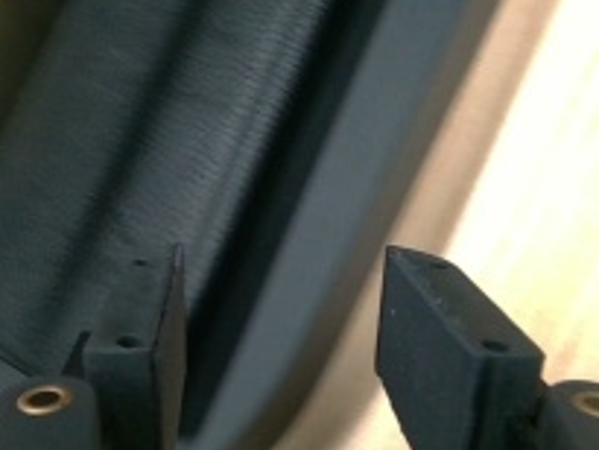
Seen from the camera, the spot at (36, 115) lies further off than the spot at (319, 284) by about 37 mm.
The spot at (144, 322) is at a depth of 77 mm.
Along the camera's viewing axis, the spot at (349, 413) is 159 mm out.
The distance from the camera to the spot at (568, 42) comes out to 175 mm.
